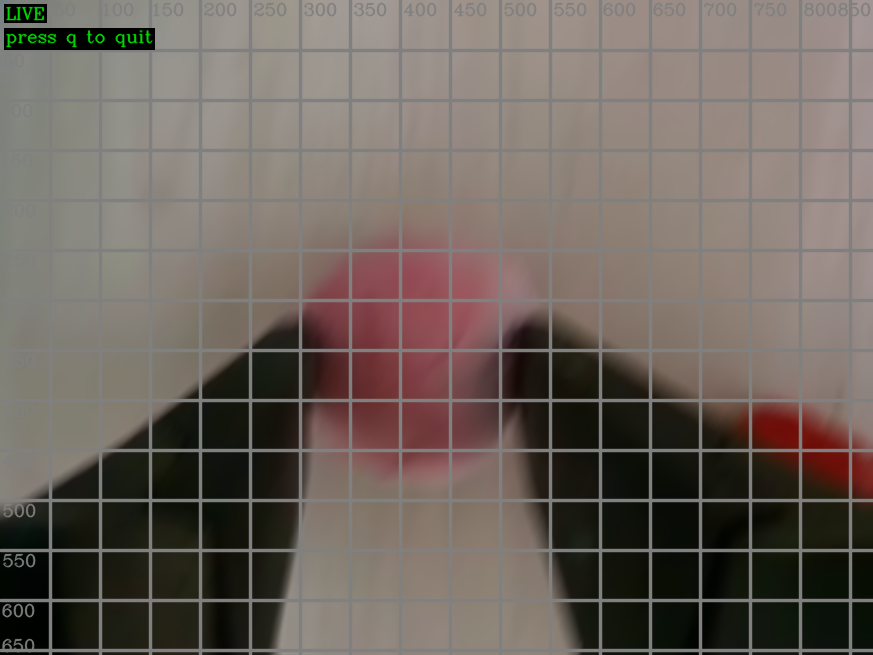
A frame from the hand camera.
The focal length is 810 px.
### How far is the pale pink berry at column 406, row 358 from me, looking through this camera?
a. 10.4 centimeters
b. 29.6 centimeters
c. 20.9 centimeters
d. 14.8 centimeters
a. 10.4 centimeters

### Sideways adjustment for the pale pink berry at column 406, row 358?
Left by 0.2 centimeters.

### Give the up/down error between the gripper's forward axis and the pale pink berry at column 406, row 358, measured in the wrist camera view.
Up by 0.3 centimeters.

